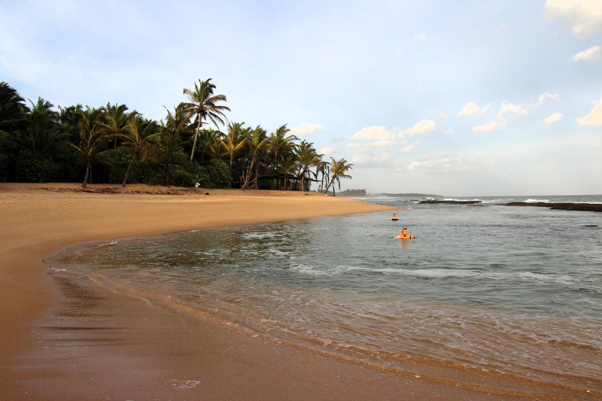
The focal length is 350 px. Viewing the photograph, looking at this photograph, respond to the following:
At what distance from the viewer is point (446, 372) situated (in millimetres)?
3045

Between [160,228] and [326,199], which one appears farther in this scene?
[326,199]

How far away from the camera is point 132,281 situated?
20.6 ft

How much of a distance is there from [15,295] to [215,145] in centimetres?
3642

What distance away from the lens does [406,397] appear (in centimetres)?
258

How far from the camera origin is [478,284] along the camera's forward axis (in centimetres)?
636

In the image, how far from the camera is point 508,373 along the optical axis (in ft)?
10.00

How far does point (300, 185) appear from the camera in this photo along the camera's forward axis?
54531 mm

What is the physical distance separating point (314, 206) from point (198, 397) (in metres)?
29.2

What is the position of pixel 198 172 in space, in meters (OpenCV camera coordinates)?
(-10.05, -2.74, 33.88)

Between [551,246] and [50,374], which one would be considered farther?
[551,246]

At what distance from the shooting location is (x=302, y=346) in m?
3.54

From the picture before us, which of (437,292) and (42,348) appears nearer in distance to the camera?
(42,348)

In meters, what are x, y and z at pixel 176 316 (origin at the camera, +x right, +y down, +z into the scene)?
(-1.58, 1.47, 4.40)

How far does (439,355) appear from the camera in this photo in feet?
11.2

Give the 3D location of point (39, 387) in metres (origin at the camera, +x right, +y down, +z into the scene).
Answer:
(-1.89, 1.35, 2.50)

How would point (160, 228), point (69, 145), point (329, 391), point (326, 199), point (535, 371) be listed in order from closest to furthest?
point (329, 391)
point (535, 371)
point (160, 228)
point (69, 145)
point (326, 199)

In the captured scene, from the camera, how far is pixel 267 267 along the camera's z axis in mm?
7852

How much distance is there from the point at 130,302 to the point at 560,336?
5495 mm

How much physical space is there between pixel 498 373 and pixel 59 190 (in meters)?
26.8

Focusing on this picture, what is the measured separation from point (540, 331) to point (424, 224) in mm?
16145

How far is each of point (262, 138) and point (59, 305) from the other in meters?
41.9

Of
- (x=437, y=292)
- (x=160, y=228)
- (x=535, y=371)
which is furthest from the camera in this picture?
(x=160, y=228)
